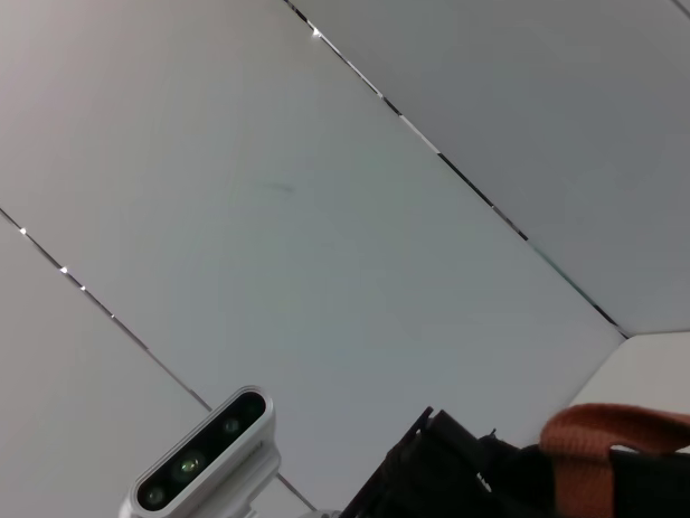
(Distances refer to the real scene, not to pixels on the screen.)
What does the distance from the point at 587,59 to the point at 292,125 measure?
386 mm

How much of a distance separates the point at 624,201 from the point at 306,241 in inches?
14.46

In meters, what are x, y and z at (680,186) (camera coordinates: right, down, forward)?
(0.302, -0.066, 0.611)

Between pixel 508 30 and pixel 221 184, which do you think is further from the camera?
pixel 221 184

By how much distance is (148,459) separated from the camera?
2.582ft

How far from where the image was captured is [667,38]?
0.515m

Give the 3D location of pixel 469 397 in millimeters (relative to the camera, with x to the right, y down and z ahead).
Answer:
(156, 174, 847)

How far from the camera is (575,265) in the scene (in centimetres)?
82.9

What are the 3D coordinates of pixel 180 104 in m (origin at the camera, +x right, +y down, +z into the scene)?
(-0.202, -0.190, 0.843)

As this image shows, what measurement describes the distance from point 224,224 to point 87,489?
338 mm

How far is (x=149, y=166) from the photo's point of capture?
32.62 inches

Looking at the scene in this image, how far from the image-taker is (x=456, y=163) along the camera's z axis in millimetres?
861

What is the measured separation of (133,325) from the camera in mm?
804

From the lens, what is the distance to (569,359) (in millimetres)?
868

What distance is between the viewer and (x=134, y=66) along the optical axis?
842 millimetres

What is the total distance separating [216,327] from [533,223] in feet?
1.335

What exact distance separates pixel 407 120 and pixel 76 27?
421 millimetres

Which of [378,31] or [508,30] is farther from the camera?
[378,31]

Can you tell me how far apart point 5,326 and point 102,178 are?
20.1 centimetres

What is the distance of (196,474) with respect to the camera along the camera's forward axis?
33.5 cm
